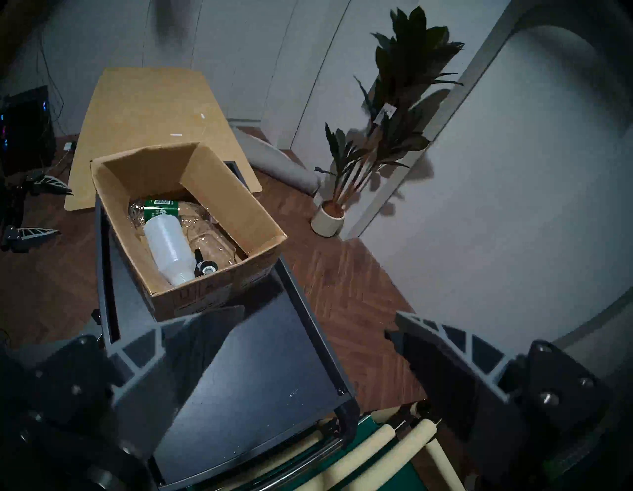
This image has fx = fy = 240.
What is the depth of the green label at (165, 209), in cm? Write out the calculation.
Actual span ≈ 7.0 cm
Opposite edges: (143, 211), (178, 209)
Apparent span = √((178 − 143)² + (211 − 209)²) = 35 px
Distance = focal length × actual span / apparent span = 240 × 7.0 / 35 = 48.0 cm
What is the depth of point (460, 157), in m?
1.403
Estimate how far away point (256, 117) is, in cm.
261.4
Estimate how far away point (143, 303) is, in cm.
41.4
